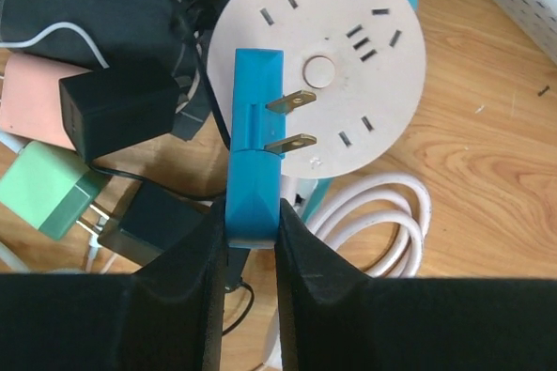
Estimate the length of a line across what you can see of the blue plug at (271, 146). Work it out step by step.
Real span: about 6.0 cm
Edges: (265, 247), (278, 52)
Span in the image = sqrt((278 - 265)^2 + (247 - 52)^2) = 195 px
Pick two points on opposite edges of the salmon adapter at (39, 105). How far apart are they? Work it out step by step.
Real span: about 4.2 cm
Edges: (34, 138), (48, 59)
Span in the image = sqrt((48 - 34)^2 + (138 - 59)^2) = 80 px
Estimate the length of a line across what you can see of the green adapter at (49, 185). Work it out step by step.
Real span: about 4.4 cm
Edges: (15, 160), (83, 211)
Span in the image = sqrt((83 - 15)^2 + (211 - 160)^2) = 85 px
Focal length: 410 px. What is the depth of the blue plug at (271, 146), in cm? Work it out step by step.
Depth = focal length * real span / span in the image = 410 * 6.0 / 195 = 12.6 cm
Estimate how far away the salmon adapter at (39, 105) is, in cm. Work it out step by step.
Depth = focal length * real span / span in the image = 410 * 4.2 / 80 = 21.5 cm
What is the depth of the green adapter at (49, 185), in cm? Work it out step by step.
Depth = focal length * real span / span in the image = 410 * 4.4 / 85 = 21.2 cm
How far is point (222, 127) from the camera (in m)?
0.190
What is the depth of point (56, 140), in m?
0.212
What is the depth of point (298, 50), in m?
0.180
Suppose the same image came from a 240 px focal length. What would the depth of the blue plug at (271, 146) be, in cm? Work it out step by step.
Depth = focal length * real span / span in the image = 240 * 6.0 / 195 = 7.4 cm
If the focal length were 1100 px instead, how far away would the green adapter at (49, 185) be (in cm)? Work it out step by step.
Depth = focal length * real span / span in the image = 1100 * 4.4 / 85 = 56.9 cm
